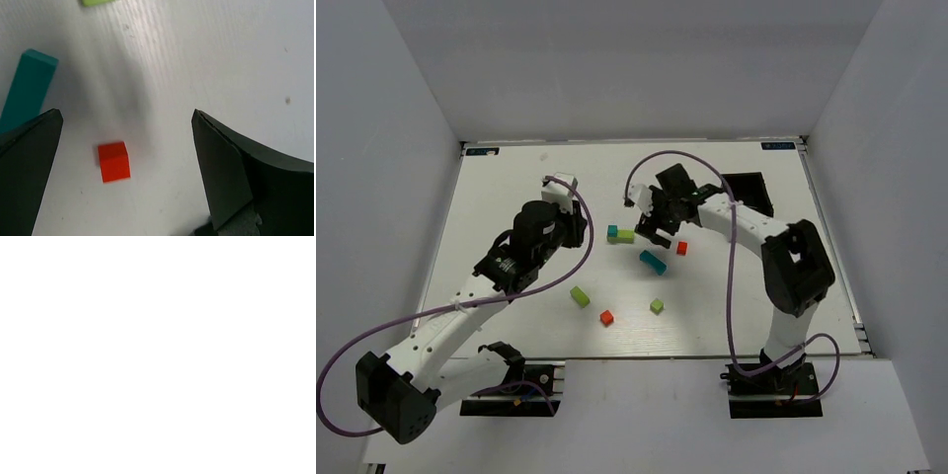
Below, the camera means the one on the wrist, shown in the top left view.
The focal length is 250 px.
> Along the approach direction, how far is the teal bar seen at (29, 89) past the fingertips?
31 mm in the pointing direction.
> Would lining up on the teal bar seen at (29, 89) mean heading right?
Nope
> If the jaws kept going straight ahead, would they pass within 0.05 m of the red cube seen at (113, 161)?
Nope
